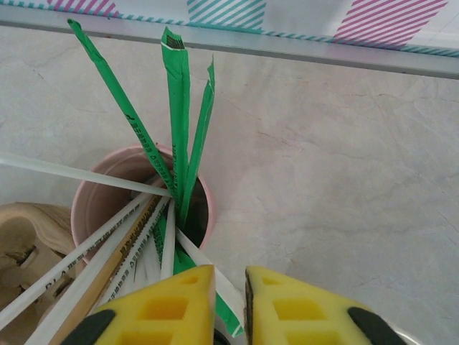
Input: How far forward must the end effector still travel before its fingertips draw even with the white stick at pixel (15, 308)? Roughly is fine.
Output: About 0.03 metres
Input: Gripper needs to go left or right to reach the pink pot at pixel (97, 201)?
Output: Left
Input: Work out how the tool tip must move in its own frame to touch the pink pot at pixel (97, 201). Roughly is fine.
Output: 0.10 metres to the left / 0.04 metres down / 0.11 metres forward
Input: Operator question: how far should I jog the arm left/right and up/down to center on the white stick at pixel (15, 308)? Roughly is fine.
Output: 0.11 metres to the left / 0.05 metres down
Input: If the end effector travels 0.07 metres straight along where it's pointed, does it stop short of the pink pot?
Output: Yes
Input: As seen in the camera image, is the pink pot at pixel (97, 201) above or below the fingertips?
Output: Above
